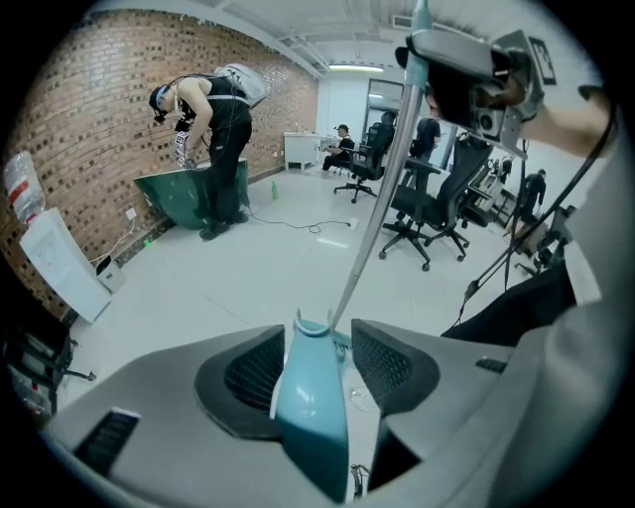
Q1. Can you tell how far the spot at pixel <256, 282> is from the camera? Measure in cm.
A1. 88.7 cm, roughly.

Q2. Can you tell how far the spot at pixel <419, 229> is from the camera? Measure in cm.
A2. 106.9 cm, roughly.

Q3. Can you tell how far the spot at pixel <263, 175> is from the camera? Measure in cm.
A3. 249.1 cm, roughly.

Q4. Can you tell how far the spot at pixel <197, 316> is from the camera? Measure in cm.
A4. 66.5 cm, roughly.

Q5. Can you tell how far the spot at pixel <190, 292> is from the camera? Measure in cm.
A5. 76.4 cm, roughly.

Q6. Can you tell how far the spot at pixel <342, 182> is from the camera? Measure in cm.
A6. 257.9 cm, roughly.

